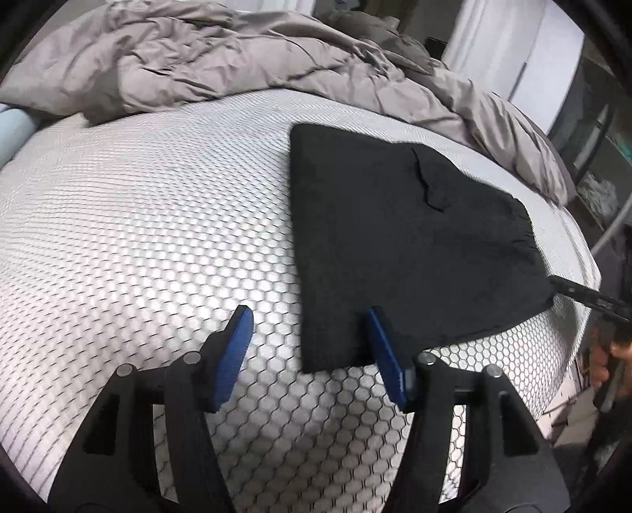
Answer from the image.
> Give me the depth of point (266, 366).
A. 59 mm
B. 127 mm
B.
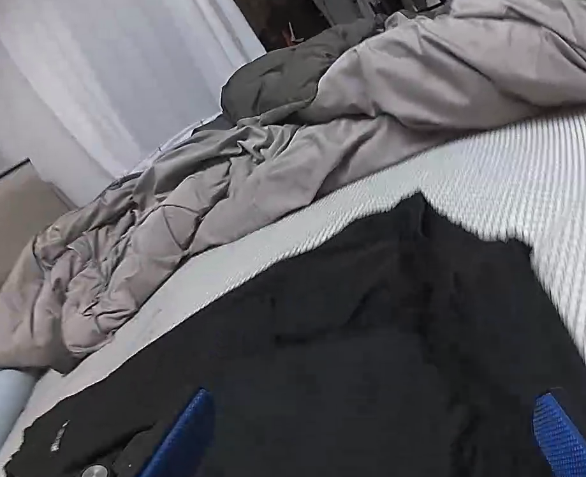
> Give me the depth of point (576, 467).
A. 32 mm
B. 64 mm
B.
